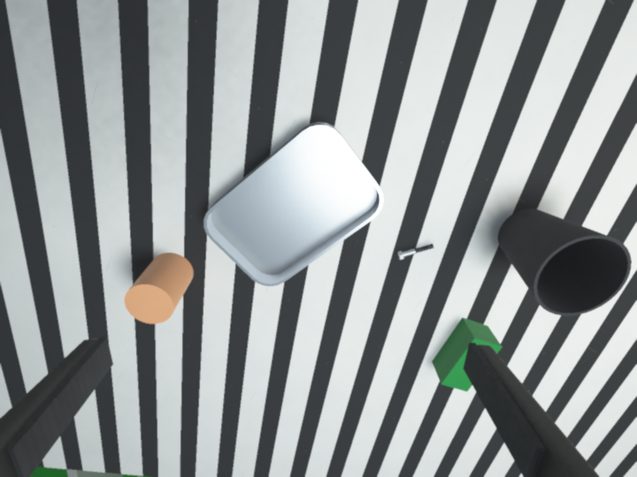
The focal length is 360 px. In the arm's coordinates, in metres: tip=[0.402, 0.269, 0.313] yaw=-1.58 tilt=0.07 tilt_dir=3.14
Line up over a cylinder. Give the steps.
Cylinder: pixel (159, 288)
Spot straight below the gripper: (305, 153)
Offset right in the picture ≈ -0.142 m
Offset up in the picture ≈ -0.122 m
Picture right, in the arm's axes = (cos(yaw), sin(yaw)) = (cos(-1.58), sin(-1.58)) = (-0.009, -1.000)
Picture up, in the arm's axes = (-sin(yaw), cos(yaw)) = (1.000, -0.009)
Move = offset right × picture right + offset up × picture up = -0.142 × (-0.009, -1.000) + (-0.122) × (1.000, -0.009) = (-0.121, 0.143) m
New position = tip + move = (0.402, 0.269) + (-0.121, 0.143) = (0.281, 0.412) m
Distance to move = √((-0.121)² + 0.143²) = 0.187 m
Lined up already (within 0.02 m)? 0.187 ≥ 0.02, so no
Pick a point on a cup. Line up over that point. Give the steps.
Cup: pixel (570, 269)
Spot straight below the gripper: (305, 153)
Offset right in the picture ≈ 0.278 m
Offset up in the picture ≈ -0.103 m
Picture right, in the arm's axes = (cos(yaw), sin(yaw)) = (cos(-1.58), sin(-1.58)) = (-0.009, -1.000)
Picture up, in the arm's axes = (-sin(yaw), cos(yaw)) = (1.000, -0.009)
Move = offset right × picture right + offset up × picture up = 0.278 × (-0.009, -1.000) + (-0.103) × (1.000, -0.009) = (-0.106, -0.277) m
New position = tip + move = (0.402, 0.269) + (-0.106, -0.277) = (0.296, -0.008) m
Distance to move = √((-0.106)² + (-0.277)²) = 0.297 m
Lined up already (within 0.02 m)? 0.297 ≥ 0.02, so no
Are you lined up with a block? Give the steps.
Block: pixel (456, 352)
Spot straight below the gripper: (305, 153)
Offset right in the picture ≈ 0.193 m
Offset up in the picture ≈ -0.236 m
Picture right, in the arm's axes = (cos(yaw), sin(yaw)) = (cos(-1.58), sin(-1.58)) = (-0.009, -1.000)
Picture up, in the arm's axes = (-sin(yaw), cos(yaw)) = (1.000, -0.009)
Move = offset right × picture right + offset up × picture up = 0.193 × (-0.009, -1.000) + (-0.236) × (1.000, -0.009) = (-0.238, -0.191) m
New position = tip + move = (0.402, 0.269) + (-0.238, -0.191) = (0.164, 0.078) m
Distance to move = √((-0.238)² + (-0.191)²) = 0.305 m
Lined up (within 0.02 m)? 0.305 ≥ 0.02, so no
